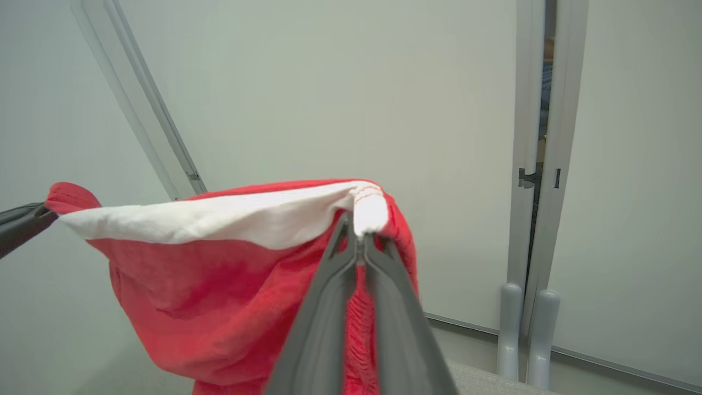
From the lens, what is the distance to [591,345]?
51.5 centimetres

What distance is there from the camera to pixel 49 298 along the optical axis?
54.2cm

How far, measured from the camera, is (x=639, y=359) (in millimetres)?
490

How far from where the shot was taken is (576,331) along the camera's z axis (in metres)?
0.51

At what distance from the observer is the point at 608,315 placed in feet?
1.53

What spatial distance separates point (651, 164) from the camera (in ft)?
1.08

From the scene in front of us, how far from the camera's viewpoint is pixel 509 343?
0.57 meters

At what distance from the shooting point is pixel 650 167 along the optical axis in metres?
0.33

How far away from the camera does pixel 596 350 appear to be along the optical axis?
51.9 cm
